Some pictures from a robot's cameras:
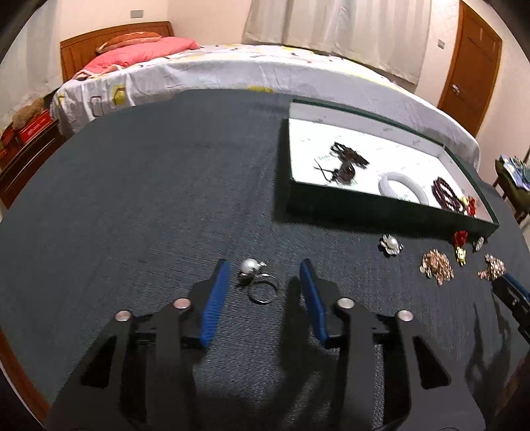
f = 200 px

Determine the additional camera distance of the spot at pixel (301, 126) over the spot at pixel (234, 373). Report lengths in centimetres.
19.4 centimeters.
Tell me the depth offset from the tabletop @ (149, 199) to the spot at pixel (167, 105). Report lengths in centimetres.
16.9 centimeters.
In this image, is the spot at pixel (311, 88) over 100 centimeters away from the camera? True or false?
False.
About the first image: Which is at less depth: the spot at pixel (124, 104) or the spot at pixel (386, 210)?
The spot at pixel (386, 210).
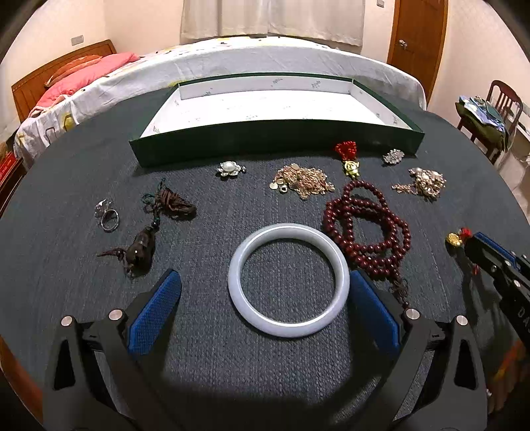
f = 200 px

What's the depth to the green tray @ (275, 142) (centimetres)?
18.0 centimeters.
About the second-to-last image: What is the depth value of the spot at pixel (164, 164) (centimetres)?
20.4 centimeters.
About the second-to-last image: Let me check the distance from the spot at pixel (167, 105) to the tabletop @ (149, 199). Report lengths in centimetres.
28.1 centimeters.
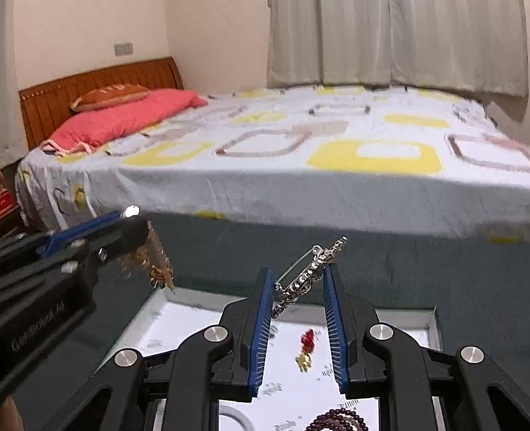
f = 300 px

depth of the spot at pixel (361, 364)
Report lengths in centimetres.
6.9 centimeters.
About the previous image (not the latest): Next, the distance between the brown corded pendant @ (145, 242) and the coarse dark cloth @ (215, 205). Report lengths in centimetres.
5.8 centimeters.
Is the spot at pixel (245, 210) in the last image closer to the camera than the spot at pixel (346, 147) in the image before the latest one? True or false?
False.
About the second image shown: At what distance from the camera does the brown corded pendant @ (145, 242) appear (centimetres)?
11.8 centimeters.
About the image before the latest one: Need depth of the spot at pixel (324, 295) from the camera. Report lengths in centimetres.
10.8 centimeters.
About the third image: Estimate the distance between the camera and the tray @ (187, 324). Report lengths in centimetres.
33.7 centimeters.
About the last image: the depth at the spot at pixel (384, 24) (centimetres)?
136.7 centimeters.
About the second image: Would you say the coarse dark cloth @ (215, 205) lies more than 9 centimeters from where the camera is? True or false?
True.
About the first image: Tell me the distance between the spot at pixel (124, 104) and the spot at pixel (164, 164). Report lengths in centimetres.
64.7 centimeters.
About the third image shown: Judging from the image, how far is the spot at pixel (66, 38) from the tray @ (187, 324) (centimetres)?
186.5 centimeters.
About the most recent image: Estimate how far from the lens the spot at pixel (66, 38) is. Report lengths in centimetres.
126.1 centimeters.
